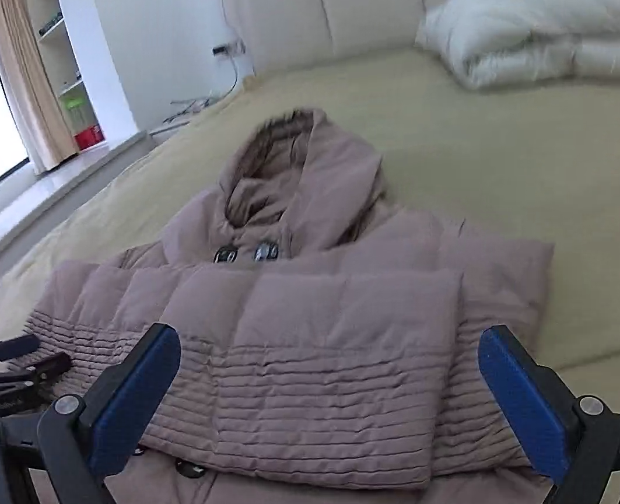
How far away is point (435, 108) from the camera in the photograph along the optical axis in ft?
2.22

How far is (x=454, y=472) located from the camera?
0.522 ft

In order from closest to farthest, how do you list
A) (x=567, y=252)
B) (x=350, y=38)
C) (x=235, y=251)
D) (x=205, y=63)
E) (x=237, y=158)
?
(x=567, y=252)
(x=235, y=251)
(x=237, y=158)
(x=350, y=38)
(x=205, y=63)

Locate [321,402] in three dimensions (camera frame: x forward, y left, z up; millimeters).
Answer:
(208, -6, -91)

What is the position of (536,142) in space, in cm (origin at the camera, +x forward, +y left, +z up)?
(45.5, -33.7, 16.1)

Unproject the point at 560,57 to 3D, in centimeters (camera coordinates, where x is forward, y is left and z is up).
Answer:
(60.0, -56.5, 43.6)

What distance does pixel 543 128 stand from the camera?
0.49m

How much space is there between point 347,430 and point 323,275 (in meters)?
0.13

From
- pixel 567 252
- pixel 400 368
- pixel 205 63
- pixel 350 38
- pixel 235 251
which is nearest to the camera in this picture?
pixel 400 368

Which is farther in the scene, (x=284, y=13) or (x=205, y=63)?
(x=205, y=63)

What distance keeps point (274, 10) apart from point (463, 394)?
1.79 m

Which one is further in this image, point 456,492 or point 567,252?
point 567,252

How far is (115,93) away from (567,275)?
2151 mm

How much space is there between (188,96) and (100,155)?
632mm

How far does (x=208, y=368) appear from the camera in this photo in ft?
0.82

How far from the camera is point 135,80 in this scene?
1692 millimetres

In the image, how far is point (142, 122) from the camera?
1.80 metres

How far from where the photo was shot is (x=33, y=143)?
1.84 metres

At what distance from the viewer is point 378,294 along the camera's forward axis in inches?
9.54

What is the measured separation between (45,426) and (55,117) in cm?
256.8

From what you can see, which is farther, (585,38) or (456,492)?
(585,38)

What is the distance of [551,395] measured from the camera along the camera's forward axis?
6.7 centimetres

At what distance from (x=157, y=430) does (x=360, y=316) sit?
0.16 m
